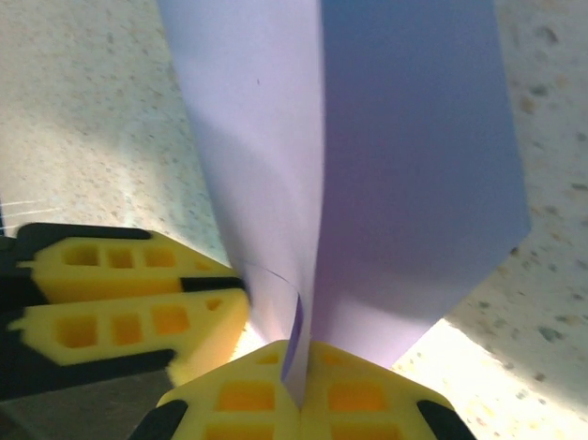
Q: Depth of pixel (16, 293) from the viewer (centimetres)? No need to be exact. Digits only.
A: 10
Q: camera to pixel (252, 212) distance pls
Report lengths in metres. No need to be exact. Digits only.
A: 0.14
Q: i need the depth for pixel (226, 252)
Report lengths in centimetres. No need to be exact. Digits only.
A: 16
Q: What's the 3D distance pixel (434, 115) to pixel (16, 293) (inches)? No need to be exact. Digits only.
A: 5
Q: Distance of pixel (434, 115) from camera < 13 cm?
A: yes
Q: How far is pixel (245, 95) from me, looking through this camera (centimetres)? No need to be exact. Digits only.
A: 13
